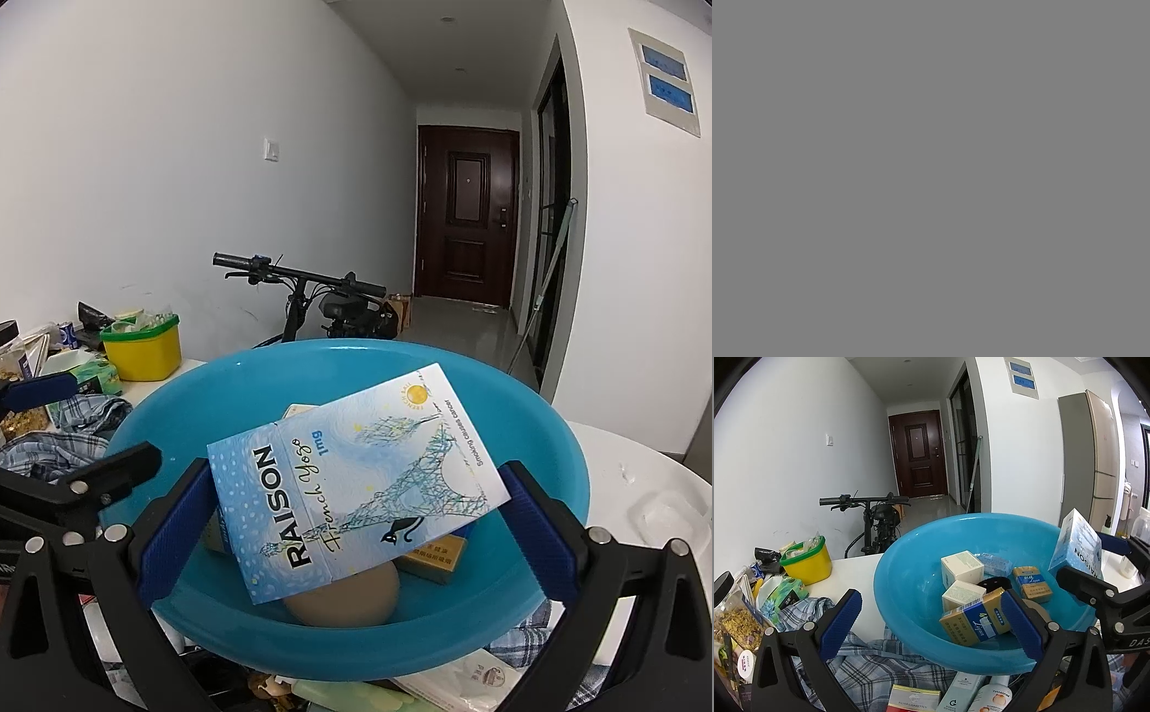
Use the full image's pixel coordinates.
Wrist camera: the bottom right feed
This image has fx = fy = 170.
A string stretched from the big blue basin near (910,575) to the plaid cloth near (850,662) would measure 17 cm.
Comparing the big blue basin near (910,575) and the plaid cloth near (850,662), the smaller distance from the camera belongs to the plaid cloth.
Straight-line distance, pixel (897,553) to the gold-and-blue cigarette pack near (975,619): 16 cm.
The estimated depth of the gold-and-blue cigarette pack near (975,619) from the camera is 18 cm.
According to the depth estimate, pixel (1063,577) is 9 cm from the camera.
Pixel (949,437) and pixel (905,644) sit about 344 cm from each other.
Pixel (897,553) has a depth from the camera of 27 cm.
